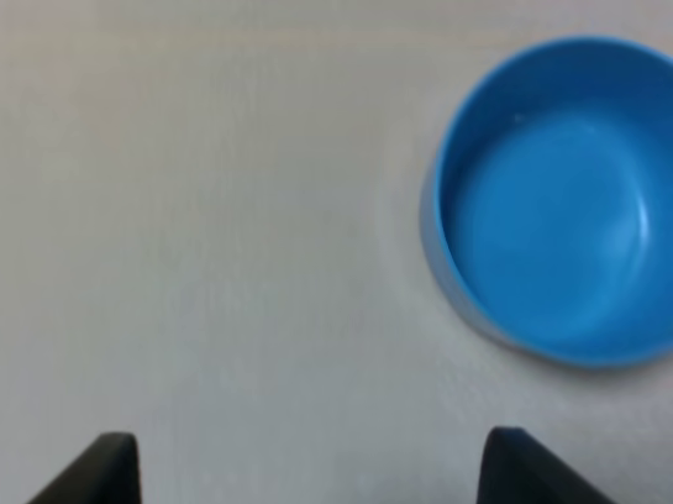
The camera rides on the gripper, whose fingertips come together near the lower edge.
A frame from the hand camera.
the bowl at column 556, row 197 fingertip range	22.7 centimeters.
